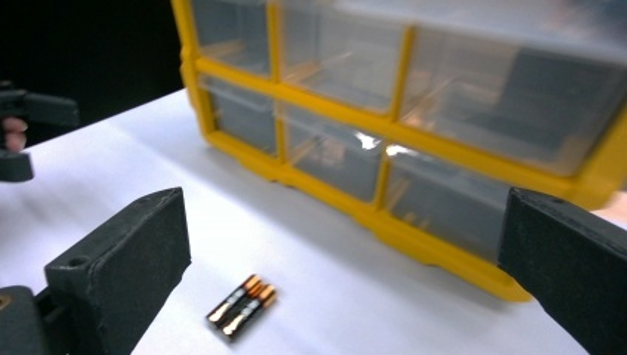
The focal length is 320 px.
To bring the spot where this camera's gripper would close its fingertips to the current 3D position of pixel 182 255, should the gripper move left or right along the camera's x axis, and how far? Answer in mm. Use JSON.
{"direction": "left", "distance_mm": 44}

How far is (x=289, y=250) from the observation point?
29.8 cm

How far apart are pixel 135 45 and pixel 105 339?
137.3 cm

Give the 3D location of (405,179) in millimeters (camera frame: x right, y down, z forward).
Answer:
(77, 2, 268)

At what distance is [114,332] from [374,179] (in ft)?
0.814

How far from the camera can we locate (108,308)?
0.199ft

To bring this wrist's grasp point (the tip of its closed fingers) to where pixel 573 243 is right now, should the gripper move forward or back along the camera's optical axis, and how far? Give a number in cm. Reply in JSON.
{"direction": "back", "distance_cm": 4.3}

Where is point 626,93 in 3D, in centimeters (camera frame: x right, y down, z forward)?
(15.5, -4.1, 15.9)

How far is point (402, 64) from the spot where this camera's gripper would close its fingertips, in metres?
0.145

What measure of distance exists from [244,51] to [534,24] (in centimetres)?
23.6

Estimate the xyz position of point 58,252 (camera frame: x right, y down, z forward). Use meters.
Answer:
(-0.238, 0.070, 0.298)

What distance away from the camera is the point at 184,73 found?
375 mm

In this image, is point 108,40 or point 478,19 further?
point 108,40

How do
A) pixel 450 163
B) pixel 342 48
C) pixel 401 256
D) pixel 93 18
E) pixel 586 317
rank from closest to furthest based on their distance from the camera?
pixel 586 317 → pixel 450 163 → pixel 342 48 → pixel 401 256 → pixel 93 18

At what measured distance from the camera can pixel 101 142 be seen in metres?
0.442

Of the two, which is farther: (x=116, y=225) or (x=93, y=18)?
(x=93, y=18)

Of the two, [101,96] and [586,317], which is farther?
[101,96]

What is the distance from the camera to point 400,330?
239 mm

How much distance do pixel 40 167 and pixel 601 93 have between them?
54.3 cm

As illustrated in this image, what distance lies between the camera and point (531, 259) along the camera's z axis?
81 mm

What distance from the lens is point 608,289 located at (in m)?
0.063

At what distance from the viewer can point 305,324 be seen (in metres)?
0.244

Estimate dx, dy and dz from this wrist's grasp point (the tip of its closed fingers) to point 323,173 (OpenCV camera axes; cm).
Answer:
(0.2, -1.0, 21.9)

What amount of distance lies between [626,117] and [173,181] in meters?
0.390

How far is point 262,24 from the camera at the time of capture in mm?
281

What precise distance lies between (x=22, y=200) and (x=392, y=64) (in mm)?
411

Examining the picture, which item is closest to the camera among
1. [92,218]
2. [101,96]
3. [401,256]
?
[401,256]
